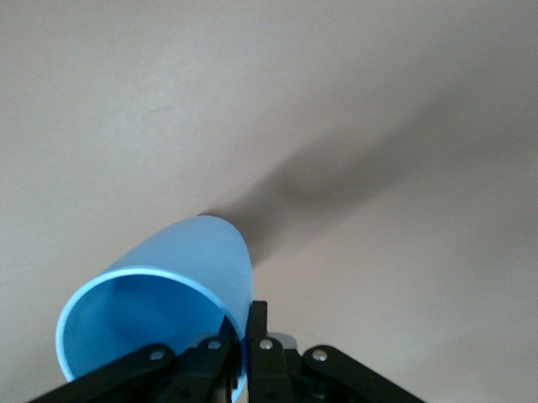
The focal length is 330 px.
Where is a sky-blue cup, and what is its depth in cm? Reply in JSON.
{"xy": [169, 293], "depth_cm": 20.8}
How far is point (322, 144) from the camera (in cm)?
34.5
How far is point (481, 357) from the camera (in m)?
0.426
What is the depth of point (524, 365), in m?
0.428
